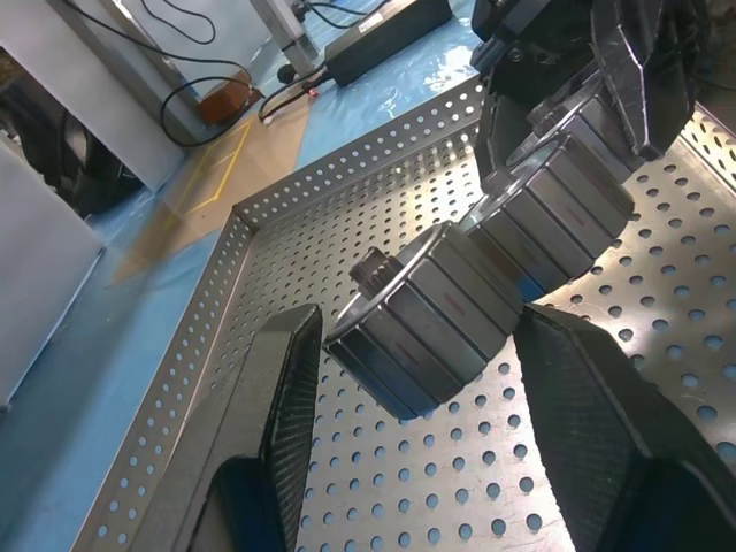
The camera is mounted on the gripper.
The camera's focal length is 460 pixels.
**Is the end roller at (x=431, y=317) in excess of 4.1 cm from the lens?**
yes

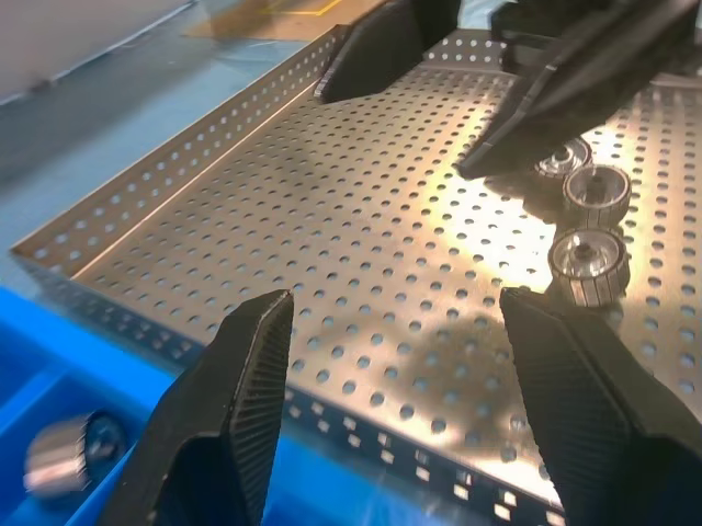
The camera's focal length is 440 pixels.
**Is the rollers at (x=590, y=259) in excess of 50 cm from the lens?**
no

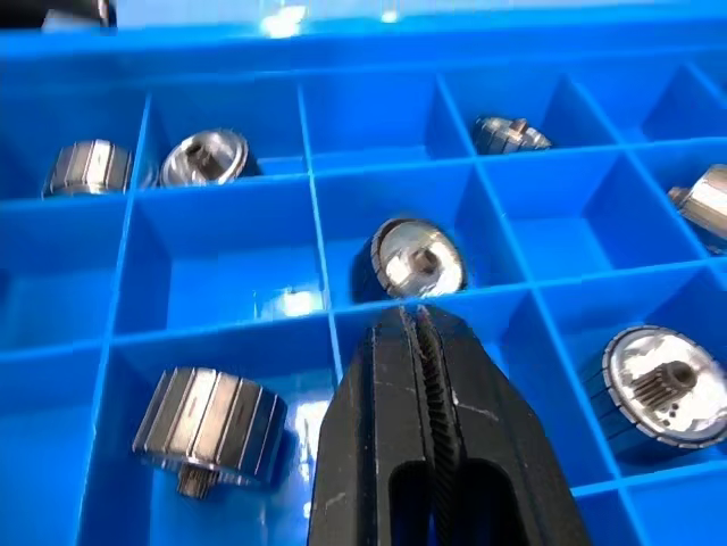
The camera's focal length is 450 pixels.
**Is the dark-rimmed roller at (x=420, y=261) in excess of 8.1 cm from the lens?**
yes

